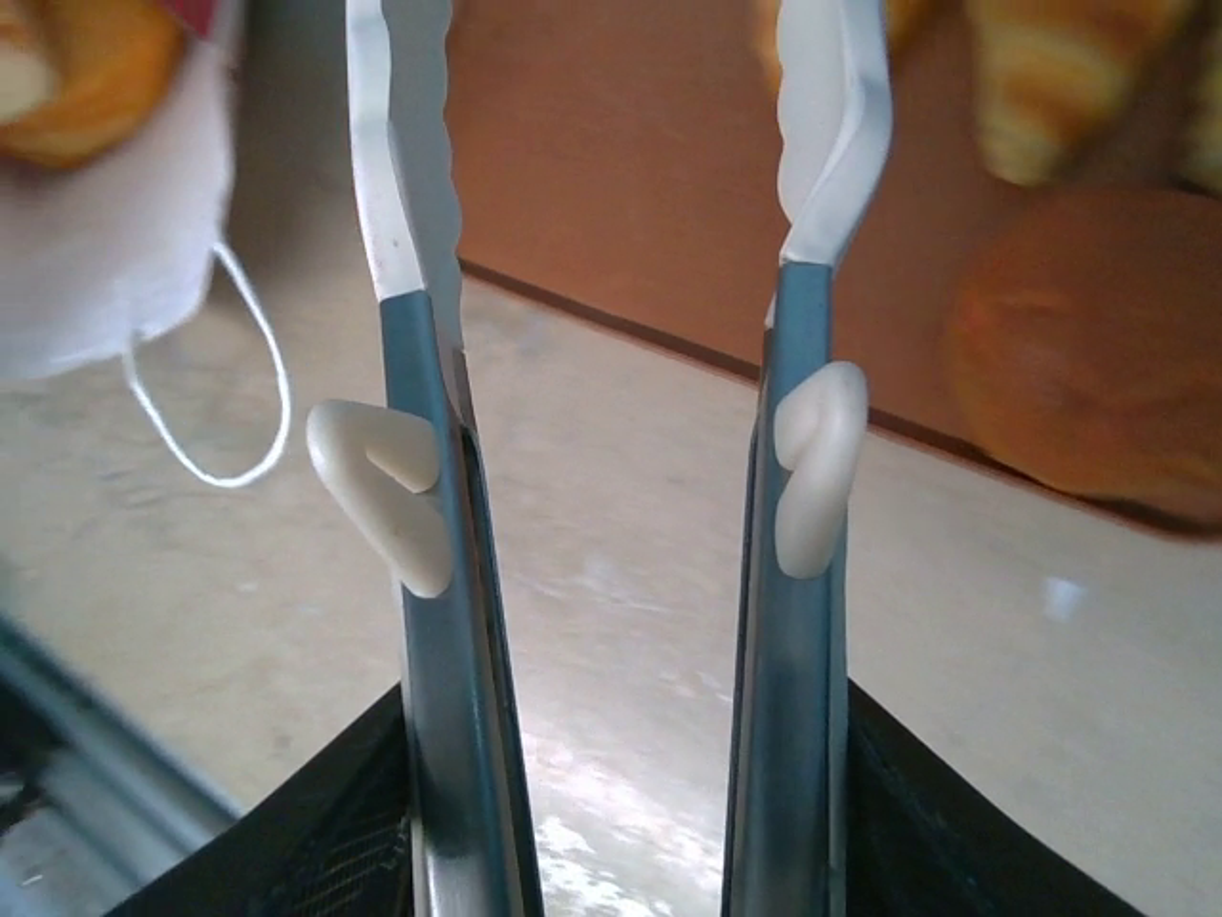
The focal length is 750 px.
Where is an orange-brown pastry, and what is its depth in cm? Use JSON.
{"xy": [1083, 335], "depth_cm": 20.4}
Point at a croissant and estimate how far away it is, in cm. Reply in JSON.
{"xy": [1058, 62], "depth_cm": 23.3}
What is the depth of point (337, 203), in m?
0.382
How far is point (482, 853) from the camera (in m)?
0.076
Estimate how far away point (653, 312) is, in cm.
30.5
